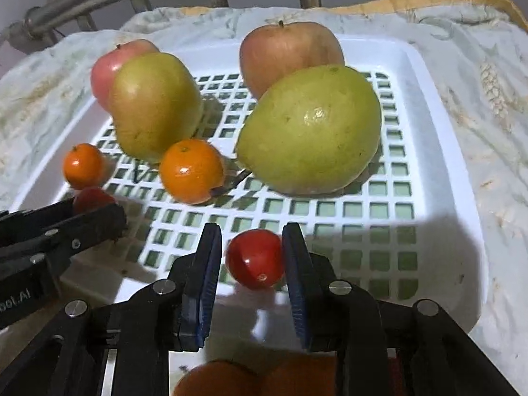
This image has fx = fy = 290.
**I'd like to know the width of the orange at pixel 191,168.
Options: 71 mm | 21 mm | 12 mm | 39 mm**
39 mm

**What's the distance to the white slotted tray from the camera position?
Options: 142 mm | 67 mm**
142 mm

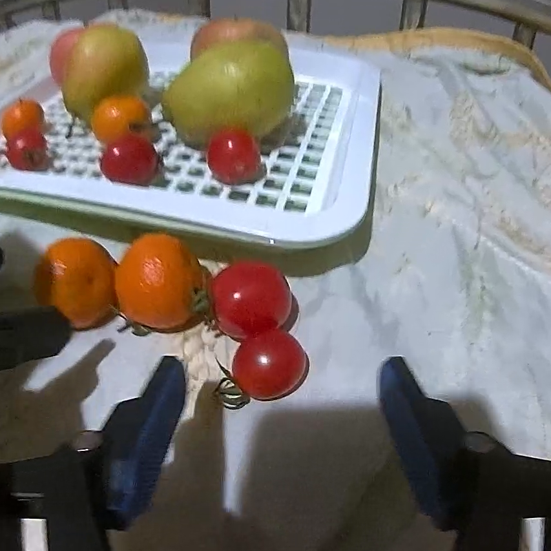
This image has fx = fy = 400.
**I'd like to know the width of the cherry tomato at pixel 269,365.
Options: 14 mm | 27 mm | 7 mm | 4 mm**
27 mm

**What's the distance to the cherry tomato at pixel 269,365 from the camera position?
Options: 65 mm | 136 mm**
136 mm

